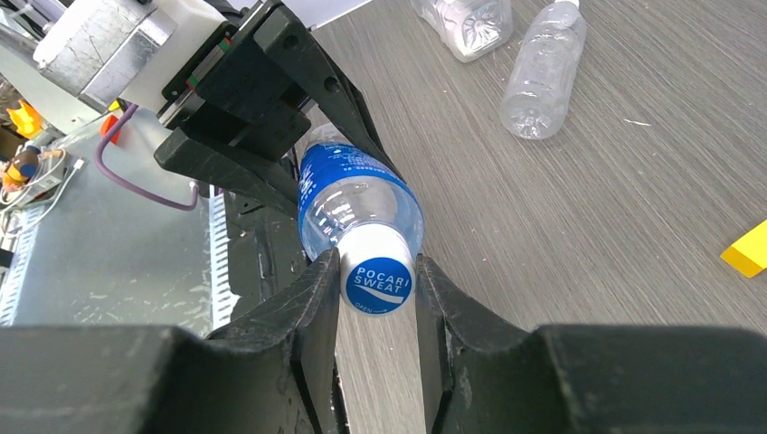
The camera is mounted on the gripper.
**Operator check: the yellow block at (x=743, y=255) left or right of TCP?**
right

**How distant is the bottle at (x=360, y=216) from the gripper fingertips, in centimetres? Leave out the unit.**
2

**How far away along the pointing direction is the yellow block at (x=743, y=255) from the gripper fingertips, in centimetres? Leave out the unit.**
9

